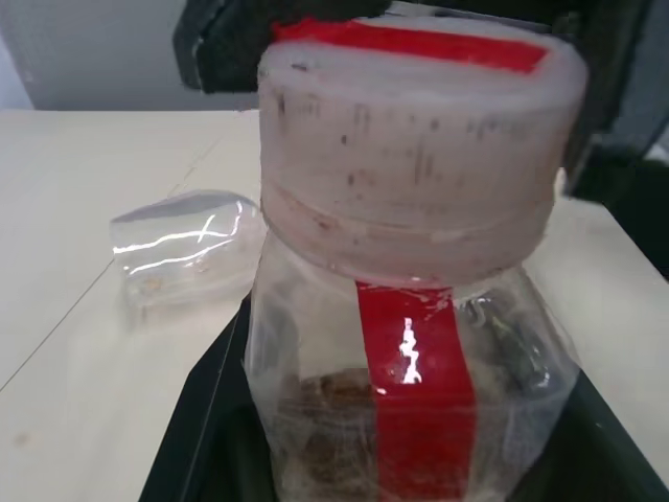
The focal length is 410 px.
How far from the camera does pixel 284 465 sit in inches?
2.47

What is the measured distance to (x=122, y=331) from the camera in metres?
0.27

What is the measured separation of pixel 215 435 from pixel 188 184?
0.42 meters

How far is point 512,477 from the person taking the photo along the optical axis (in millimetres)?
62

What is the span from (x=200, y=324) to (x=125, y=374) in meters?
0.05

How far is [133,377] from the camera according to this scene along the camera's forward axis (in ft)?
0.79

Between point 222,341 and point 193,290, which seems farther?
point 193,290

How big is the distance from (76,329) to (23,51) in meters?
0.69

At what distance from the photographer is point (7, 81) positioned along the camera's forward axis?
28.74 inches

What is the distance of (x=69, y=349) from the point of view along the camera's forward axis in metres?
0.26

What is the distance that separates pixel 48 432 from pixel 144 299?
0.308 ft

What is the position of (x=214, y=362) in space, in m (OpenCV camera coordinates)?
(-0.020, 0.018, 0.066)

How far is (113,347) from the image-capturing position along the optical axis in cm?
26.0

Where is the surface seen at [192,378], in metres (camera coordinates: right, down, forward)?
(-0.022, 0.020, 0.064)

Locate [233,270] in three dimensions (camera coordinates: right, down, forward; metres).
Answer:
(-0.072, 0.014, 0.286)

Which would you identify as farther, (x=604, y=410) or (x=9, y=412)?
(x=9, y=412)

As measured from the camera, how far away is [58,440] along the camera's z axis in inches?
8.32

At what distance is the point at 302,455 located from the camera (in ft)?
0.20

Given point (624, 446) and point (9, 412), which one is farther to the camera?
point (9, 412)

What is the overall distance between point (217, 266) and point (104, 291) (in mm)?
95

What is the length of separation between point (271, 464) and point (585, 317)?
268 mm
